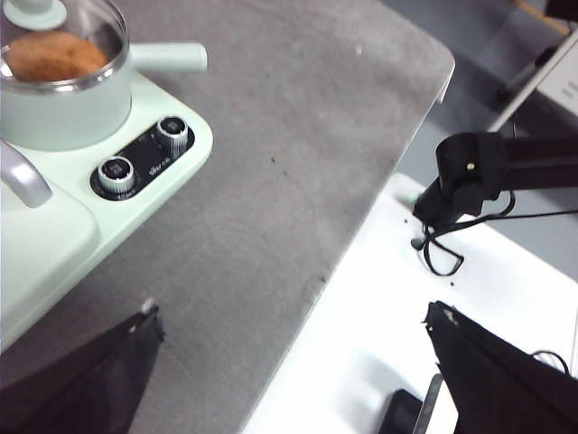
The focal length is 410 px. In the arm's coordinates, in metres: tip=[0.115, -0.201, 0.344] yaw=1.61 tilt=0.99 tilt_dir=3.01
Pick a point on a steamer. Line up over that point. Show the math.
Steamer: pixel (64, 112)
Going straight down, the gripper lands: below the image
Gap right in the image ≈ -0.174 m
Gap up in the image ≈ 0.254 m
Image right, in the arm's axes = (cos(yaw), sin(yaw)) = (cos(1.61), sin(1.61)) = (-0.039, 0.999)
Image up, in the arm's axes = (-sin(yaw), cos(yaw)) = (-0.999, -0.039)
Move = gap right × image right + gap up × image up = -0.174 × (-0.039, 0.999) + 0.254 × (-0.999, -0.039) = (-0.247, -0.184) m
Target = tip + move = (0.115, -0.201) + (-0.247, -0.184) = (-0.132, -0.385) m
Distance to move = √((-0.247)² + (-0.184)²) = 0.308 m
Lined up to begin with (within 0.02 m)? 0.308 ≥ 0.02, so no
